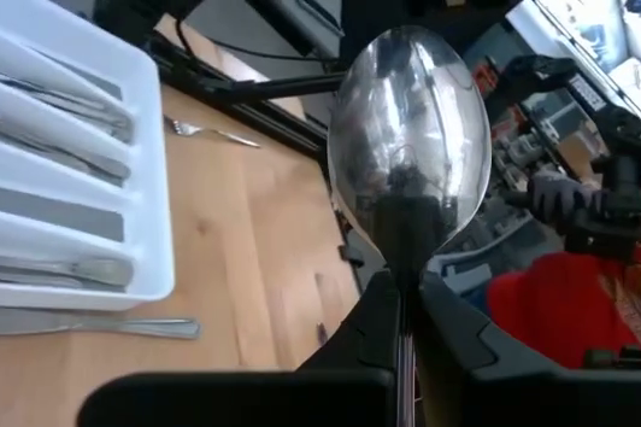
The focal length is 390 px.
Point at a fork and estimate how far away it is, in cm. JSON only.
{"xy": [186, 130], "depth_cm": 48.7}
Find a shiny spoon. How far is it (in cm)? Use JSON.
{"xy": [410, 150], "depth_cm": 9.5}
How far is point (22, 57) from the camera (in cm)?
33.4
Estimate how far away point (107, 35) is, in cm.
39.9
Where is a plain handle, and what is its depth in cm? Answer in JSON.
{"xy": [164, 327], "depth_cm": 33.3}
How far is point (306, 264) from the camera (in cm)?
53.9
